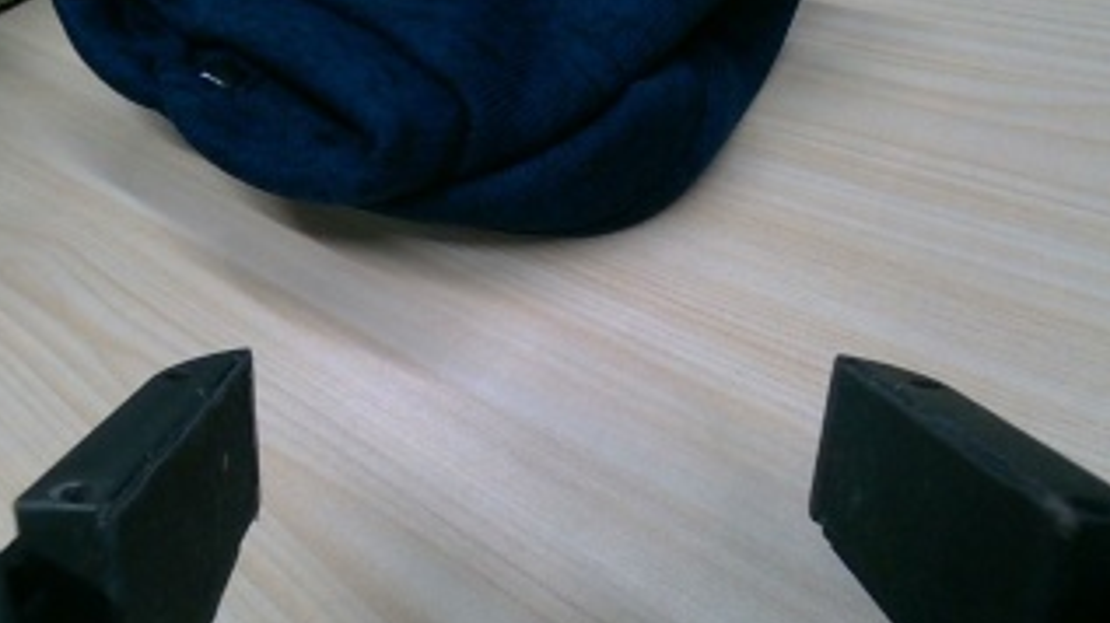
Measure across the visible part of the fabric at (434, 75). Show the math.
Actual span ≈ 18.7 cm
Opposite edges: (99, 75), (765, 75)
Span in pixels = 765 - 99 = 666 px
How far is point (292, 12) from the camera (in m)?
0.21
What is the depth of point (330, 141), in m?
0.18
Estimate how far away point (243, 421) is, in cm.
8.9
